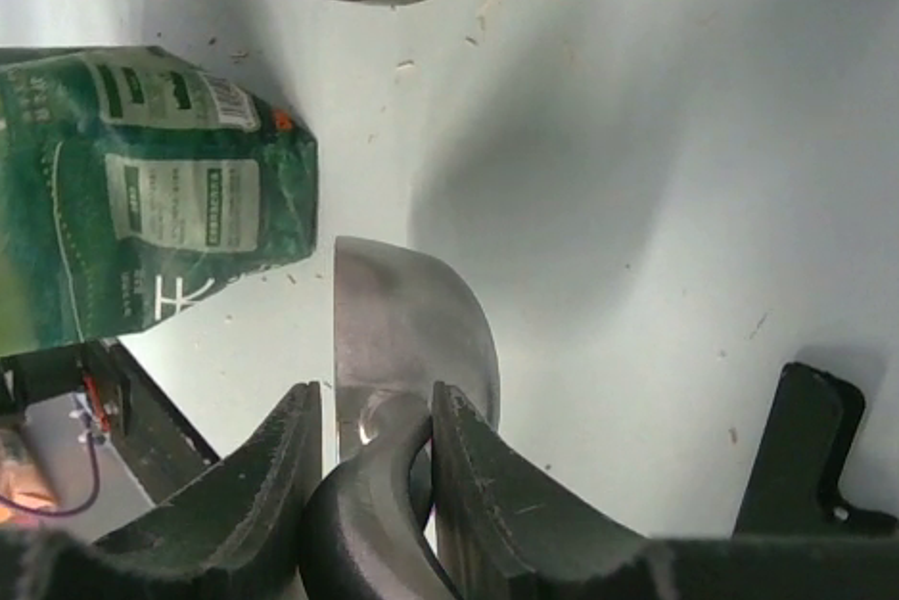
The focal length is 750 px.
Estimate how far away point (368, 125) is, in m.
0.332
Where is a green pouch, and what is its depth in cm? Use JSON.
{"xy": [23, 202], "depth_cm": 29.3}
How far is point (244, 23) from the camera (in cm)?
38.6
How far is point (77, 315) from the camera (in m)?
0.328
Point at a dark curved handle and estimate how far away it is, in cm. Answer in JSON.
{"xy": [382, 595], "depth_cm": 8.9}
